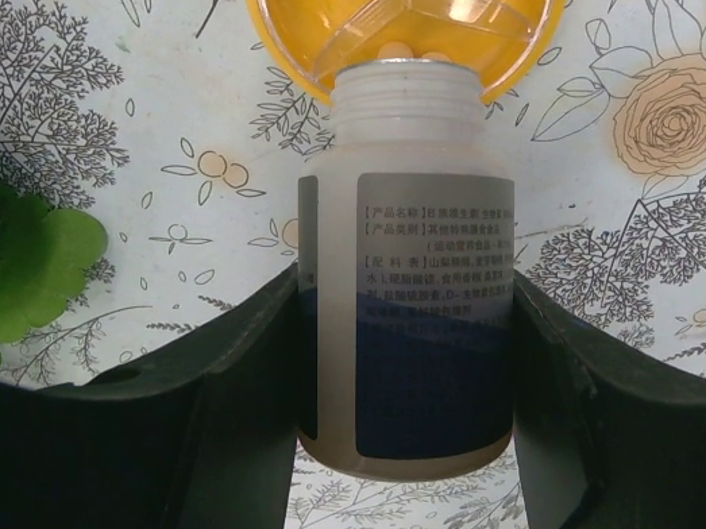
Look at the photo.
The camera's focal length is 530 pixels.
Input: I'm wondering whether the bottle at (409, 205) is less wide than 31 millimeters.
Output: No
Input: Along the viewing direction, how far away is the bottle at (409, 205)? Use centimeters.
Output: Approximately 10.2 centimeters.
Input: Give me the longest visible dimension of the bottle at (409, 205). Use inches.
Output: Looks like 3.3 inches.
